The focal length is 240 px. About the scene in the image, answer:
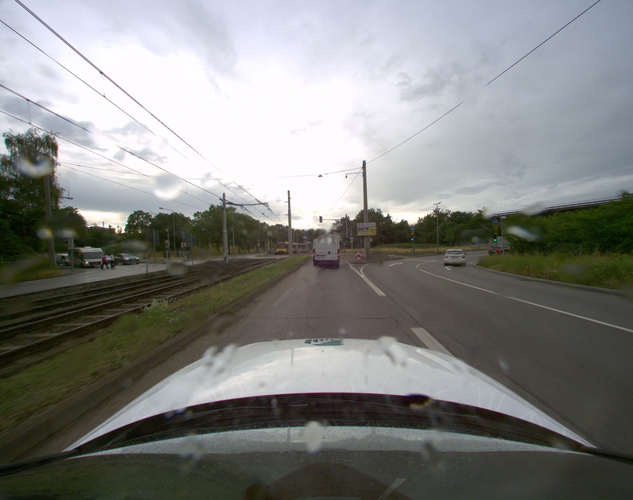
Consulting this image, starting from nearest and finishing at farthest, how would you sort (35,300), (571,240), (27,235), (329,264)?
(35,300), (329,264), (571,240), (27,235)

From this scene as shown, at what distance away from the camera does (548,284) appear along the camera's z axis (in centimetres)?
961

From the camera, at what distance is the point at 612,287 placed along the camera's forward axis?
7848 mm

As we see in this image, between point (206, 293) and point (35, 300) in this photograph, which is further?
point (35, 300)

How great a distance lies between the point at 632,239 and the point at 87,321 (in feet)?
85.2

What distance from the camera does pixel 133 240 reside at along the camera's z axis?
260 ft

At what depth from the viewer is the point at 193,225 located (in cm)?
7223

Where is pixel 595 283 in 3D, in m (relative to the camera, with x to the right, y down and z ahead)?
(9.92, 1.23, 8.57)

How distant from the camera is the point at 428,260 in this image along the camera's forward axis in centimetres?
2653

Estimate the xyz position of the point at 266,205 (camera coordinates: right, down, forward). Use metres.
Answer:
(-6.74, -5.29, 29.38)

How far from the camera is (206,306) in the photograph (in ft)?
18.0

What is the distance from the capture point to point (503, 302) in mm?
6414

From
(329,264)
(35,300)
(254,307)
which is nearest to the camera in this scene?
(254,307)

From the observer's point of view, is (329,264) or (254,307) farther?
(329,264)

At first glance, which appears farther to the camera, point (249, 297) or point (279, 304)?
point (249, 297)

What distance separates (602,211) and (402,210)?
21.1 m

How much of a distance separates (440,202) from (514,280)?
3087 cm

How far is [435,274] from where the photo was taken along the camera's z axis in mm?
13207

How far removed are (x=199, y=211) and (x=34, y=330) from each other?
78797 millimetres

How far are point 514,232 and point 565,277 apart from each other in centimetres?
1945

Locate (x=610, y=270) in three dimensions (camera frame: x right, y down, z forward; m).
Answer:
(10.73, 0.81, 8.78)

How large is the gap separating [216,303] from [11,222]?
4207 centimetres

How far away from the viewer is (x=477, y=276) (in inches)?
470
